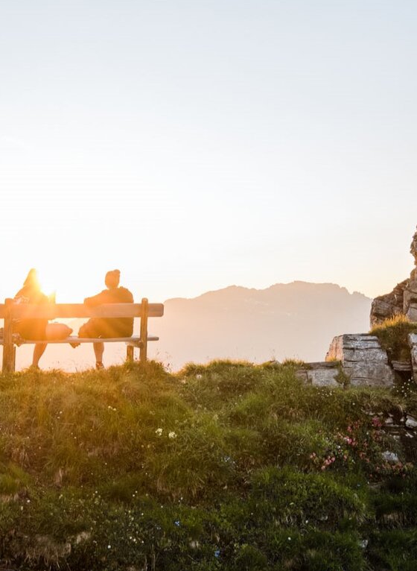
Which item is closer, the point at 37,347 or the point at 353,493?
the point at 353,493

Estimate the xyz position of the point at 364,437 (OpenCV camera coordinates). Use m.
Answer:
(3.48, 3.37, 11.73)

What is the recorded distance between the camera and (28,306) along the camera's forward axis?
14.4 m

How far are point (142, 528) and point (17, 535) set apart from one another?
1917 millimetres

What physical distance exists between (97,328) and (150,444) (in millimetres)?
4621

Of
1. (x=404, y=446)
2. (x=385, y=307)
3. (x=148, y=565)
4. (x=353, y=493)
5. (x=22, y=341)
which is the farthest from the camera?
(x=385, y=307)

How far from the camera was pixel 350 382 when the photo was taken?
1394 cm

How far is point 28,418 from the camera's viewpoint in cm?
1141

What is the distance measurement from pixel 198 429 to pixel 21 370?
520cm

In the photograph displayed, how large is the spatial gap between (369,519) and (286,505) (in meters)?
1.50

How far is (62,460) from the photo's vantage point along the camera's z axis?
415 inches

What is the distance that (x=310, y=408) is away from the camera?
12.8 meters

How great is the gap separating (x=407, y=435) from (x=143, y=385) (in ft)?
20.5

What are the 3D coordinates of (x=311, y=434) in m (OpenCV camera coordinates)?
(2.26, 3.23, 11.53)

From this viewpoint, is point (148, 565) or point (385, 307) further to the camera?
point (385, 307)

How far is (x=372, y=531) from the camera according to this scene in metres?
9.12

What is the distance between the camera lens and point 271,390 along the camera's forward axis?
13398mm

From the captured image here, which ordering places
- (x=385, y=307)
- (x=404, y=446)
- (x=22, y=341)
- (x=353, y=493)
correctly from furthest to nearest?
(x=385, y=307), (x=22, y=341), (x=404, y=446), (x=353, y=493)

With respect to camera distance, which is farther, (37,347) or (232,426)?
(37,347)

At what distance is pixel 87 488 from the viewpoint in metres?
9.85

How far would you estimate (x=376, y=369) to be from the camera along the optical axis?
14327mm

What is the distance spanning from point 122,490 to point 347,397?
5789 mm

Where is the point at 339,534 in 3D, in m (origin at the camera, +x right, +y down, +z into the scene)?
(2.16, 4.10, 8.80)
